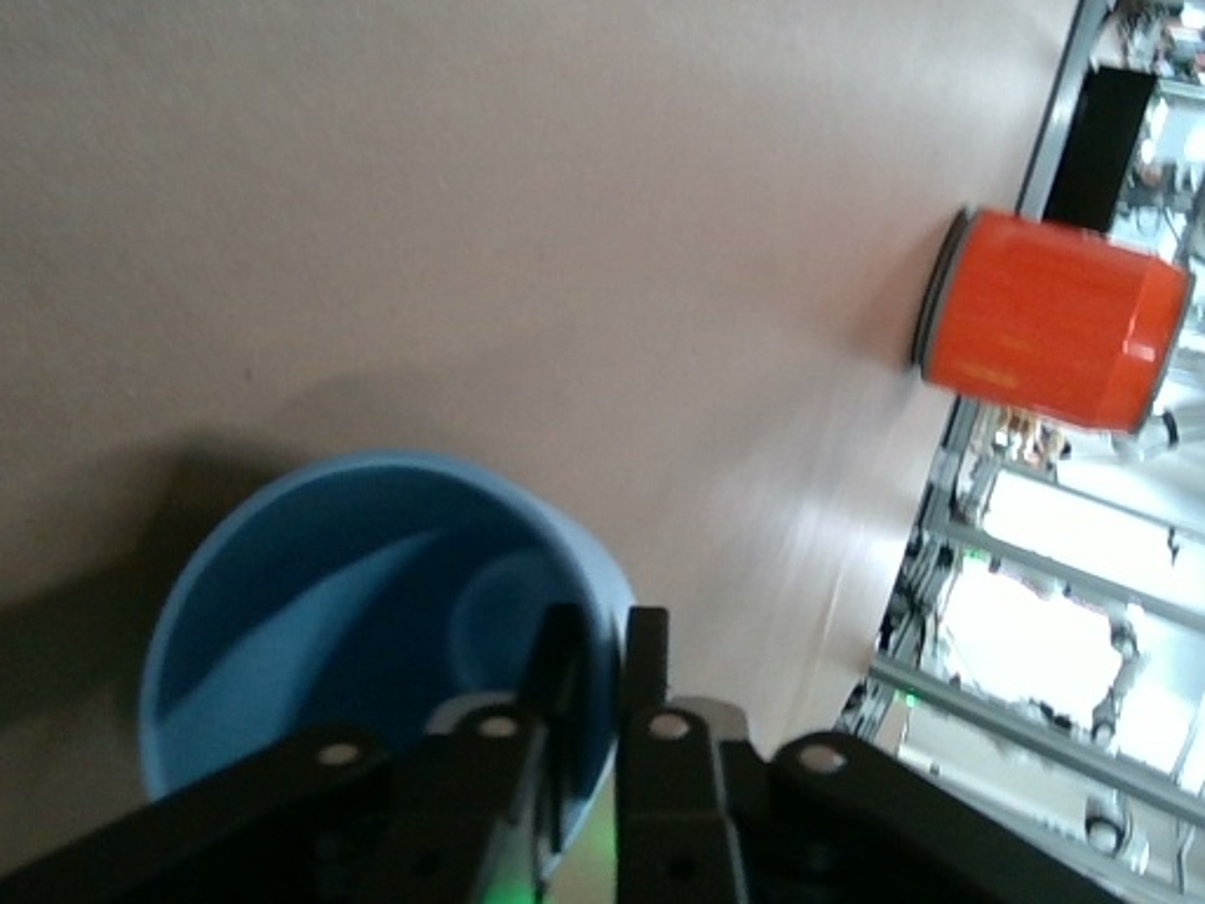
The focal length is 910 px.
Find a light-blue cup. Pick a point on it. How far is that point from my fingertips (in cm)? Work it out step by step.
Where the fingertips would meet: pixel (607, 694), depth ≈ 16.4 cm
Light-blue cup: pixel (379, 588), depth ≈ 19.6 cm
Ahead = object depth - fingertip depth = 19.6 - 16.4 = 3.2 cm
Right of the fingertips ≈ -5.1 cm
Down from the fingertips ≈ -1.1 cm
Distance = √(ahead² + right² + down²) = √(3.2² + (-5.1)² + (-1.1)²) = 6.1 cm
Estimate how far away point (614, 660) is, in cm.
14.7
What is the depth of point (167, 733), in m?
0.150
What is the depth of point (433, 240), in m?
0.196
